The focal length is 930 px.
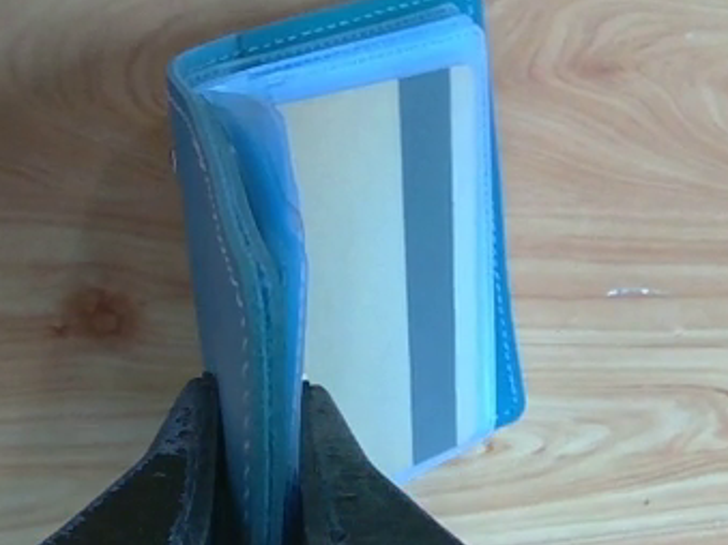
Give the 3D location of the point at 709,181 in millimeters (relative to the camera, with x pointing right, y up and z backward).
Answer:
(86, 23, -244)

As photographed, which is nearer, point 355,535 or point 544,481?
point 355,535

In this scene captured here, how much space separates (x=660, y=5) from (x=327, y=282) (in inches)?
4.43

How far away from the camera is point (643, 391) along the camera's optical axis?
246 mm

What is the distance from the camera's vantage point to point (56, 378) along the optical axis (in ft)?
0.59

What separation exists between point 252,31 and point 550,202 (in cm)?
8.8

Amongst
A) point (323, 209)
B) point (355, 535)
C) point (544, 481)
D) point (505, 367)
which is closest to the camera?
point (355, 535)

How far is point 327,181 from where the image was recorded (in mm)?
173

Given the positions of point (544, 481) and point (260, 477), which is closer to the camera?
point (260, 477)

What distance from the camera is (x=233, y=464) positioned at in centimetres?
10.8

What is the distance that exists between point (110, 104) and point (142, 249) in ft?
0.10

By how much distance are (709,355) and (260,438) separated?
0.593 feet

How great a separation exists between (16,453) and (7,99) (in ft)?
0.23

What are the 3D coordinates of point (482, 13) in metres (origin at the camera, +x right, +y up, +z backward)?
(0.024, 0.054, -0.198)

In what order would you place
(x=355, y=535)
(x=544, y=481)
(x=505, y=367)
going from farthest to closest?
(x=544, y=481), (x=505, y=367), (x=355, y=535)

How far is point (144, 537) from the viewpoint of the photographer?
8.4 cm

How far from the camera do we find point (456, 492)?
22.7 cm

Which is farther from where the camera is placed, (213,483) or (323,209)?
(323,209)

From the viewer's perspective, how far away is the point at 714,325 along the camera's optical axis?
0.829 ft

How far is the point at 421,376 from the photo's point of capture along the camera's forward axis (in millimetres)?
197

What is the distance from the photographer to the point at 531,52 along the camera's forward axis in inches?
8.50

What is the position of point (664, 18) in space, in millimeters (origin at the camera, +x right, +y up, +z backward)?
(71, 60, -230)
